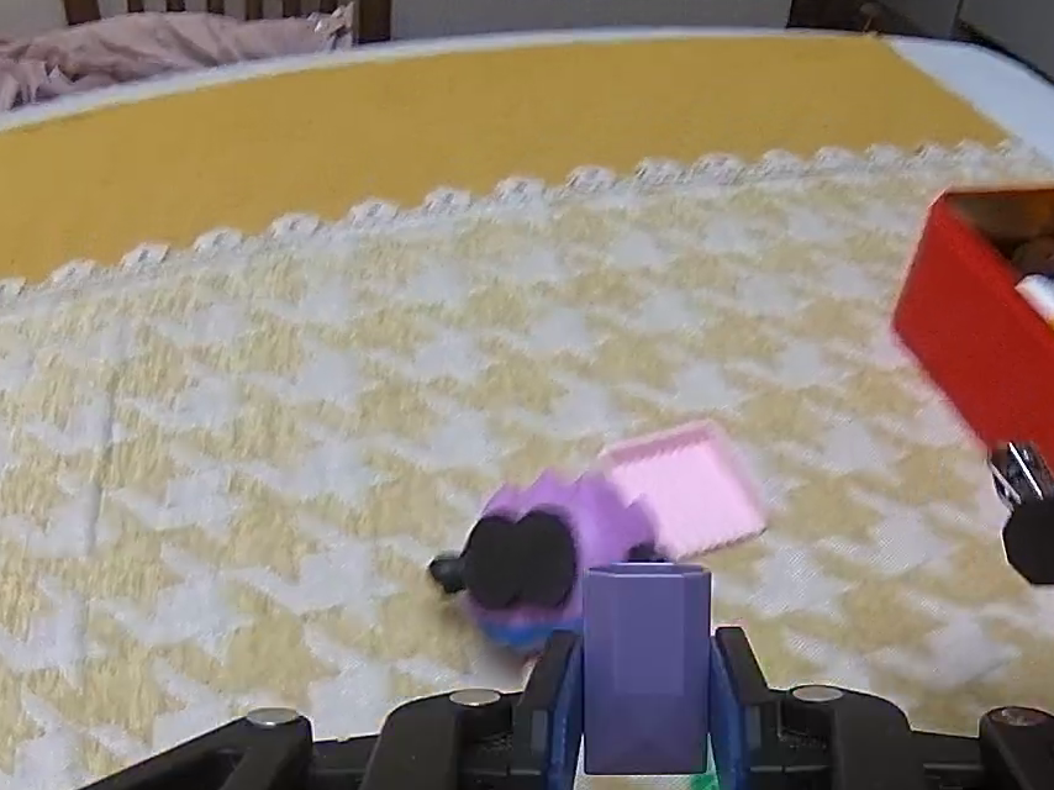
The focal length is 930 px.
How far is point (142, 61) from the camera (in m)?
0.821
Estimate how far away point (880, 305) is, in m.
0.392
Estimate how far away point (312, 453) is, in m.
0.296
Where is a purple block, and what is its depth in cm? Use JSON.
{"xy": [648, 615], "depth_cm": 14.2}
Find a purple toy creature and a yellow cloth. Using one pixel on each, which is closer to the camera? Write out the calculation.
Purple toy creature: pixel (517, 570), depth ≈ 22.3 cm
Yellow cloth: pixel (17, 203), depth ≈ 38.2 cm
Compare the depths: 22.3 < 38.2
Closer to the camera: purple toy creature
